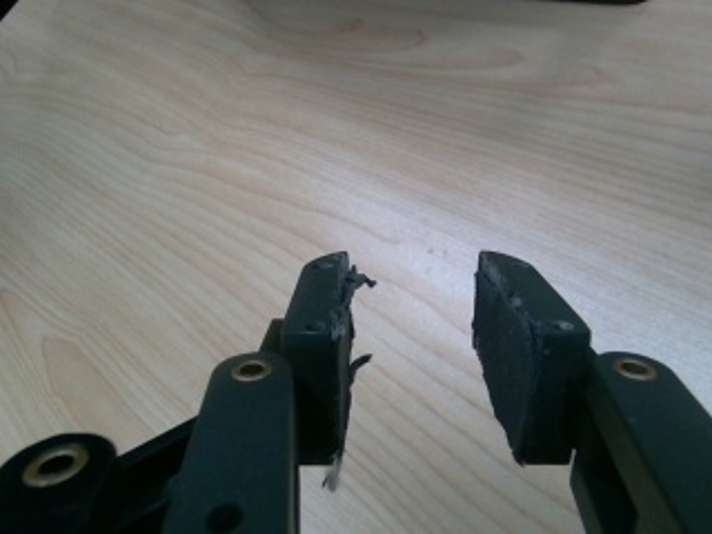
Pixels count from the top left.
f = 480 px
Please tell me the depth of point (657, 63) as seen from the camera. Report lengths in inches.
Point (657, 63) sits about 6.8 inches away.
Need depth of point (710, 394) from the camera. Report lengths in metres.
Somewhere near 0.129 metres.
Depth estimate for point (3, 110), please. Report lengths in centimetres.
Its depth is about 37.2 centimetres.
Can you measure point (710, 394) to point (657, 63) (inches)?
4.7 inches
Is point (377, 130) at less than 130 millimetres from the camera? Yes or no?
No
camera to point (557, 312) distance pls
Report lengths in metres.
Estimated at 0.074 metres.
